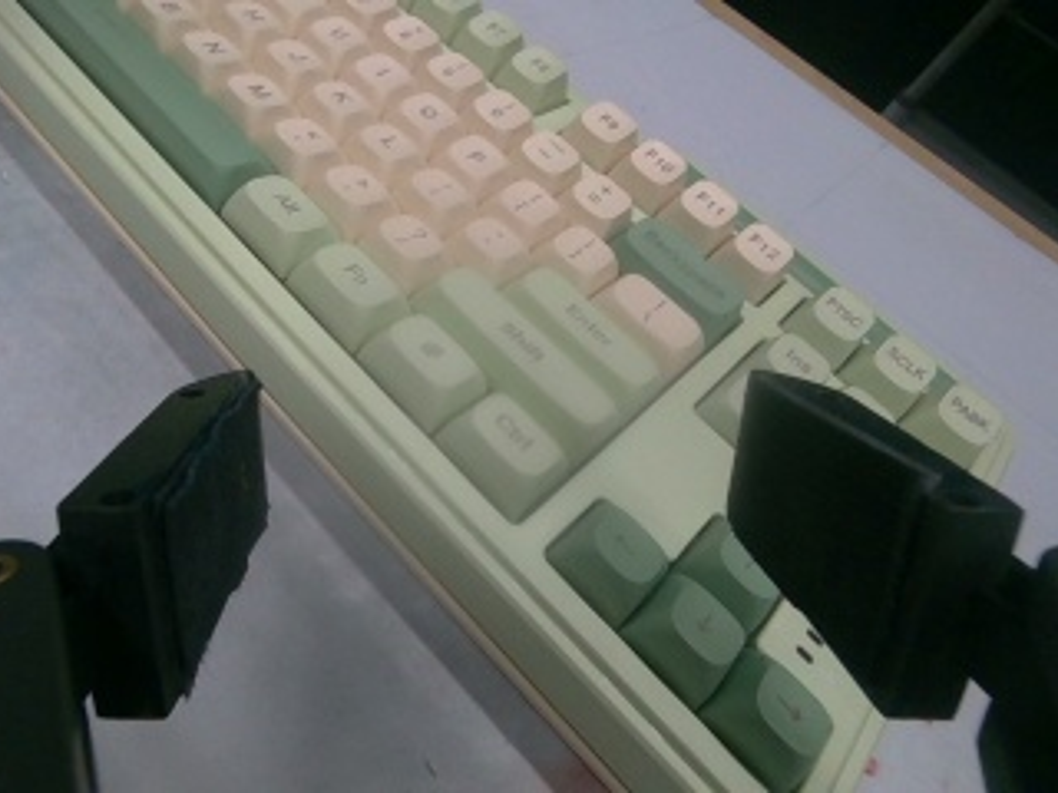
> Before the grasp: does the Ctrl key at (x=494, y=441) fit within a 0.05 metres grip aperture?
Yes.
